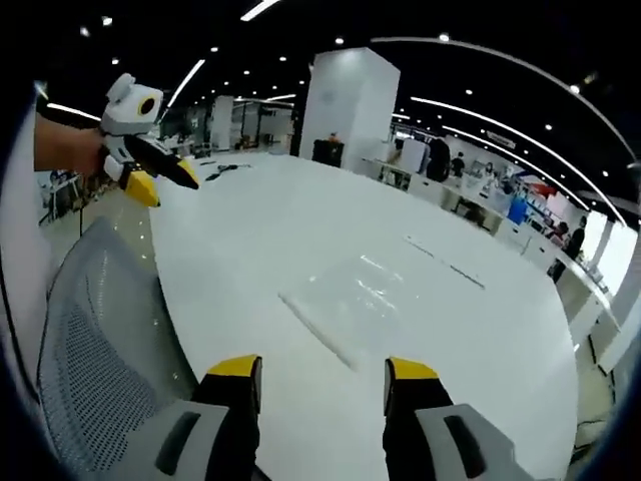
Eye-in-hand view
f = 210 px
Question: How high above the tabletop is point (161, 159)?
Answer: 8.3in

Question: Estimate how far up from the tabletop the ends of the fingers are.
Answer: 5.1in

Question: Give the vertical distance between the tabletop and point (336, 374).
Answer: 0.0in

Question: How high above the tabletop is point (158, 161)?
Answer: 8.2in

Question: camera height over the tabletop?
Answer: 9.6in

